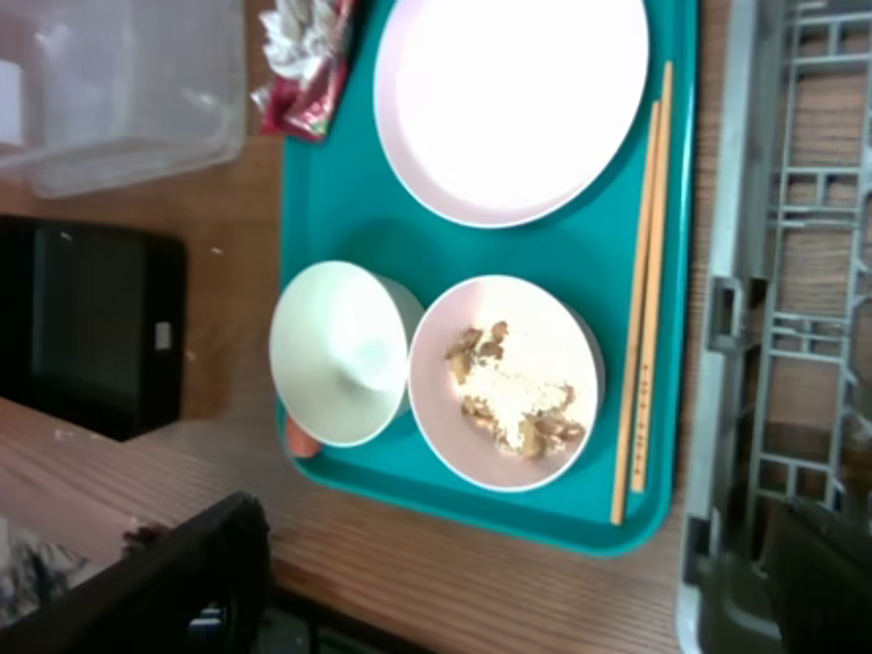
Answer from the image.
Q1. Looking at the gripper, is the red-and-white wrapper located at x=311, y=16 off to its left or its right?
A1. I'm going with left.

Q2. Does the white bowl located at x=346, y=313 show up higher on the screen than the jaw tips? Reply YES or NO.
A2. YES.

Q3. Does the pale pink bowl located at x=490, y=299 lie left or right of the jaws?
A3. I'd say left.

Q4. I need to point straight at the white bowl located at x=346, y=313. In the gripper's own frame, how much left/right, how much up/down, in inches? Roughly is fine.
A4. The alignment correction needed for the white bowl located at x=346, y=313 in the tool frame is 5 in left and 5 in down.

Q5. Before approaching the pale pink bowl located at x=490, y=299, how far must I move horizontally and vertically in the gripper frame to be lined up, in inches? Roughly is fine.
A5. The gripper should go 1 in left and 4 in down.

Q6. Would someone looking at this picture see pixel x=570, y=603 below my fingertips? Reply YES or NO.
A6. YES.

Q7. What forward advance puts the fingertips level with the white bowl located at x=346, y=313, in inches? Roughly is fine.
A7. 13 in or so.

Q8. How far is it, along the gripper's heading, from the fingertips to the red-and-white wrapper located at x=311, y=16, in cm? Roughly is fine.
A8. Still 41 cm.

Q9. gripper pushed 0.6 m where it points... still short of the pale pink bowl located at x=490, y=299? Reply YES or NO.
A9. NO.

